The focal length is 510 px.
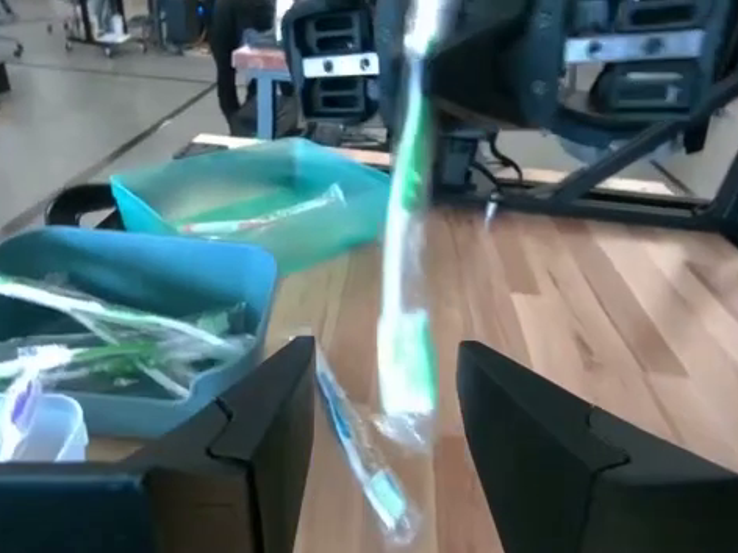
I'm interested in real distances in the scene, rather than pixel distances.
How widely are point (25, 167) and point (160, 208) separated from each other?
9.717 feet

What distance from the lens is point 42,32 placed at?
546.4 cm

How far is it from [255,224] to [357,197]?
0.114 meters

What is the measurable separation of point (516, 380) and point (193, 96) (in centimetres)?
491.2

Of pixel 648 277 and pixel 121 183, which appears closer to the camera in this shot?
pixel 121 183

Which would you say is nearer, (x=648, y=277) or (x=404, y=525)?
(x=404, y=525)

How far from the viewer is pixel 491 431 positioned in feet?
0.289

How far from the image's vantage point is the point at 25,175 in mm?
2773

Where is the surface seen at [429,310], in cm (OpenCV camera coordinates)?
(5.6, 3.2, 47.7)

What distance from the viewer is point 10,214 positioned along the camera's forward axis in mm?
2376

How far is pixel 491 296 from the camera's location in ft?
1.669

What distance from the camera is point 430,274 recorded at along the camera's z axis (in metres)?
0.533

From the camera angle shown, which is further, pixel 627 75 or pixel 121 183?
pixel 121 183

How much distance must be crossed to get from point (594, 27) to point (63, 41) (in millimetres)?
6792

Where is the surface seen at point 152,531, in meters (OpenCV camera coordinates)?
(-0.015, 0.018, 0.035)

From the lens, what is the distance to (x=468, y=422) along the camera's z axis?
99 mm

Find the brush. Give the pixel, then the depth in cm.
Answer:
[402,310], 15.6 cm

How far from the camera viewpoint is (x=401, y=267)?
160 mm
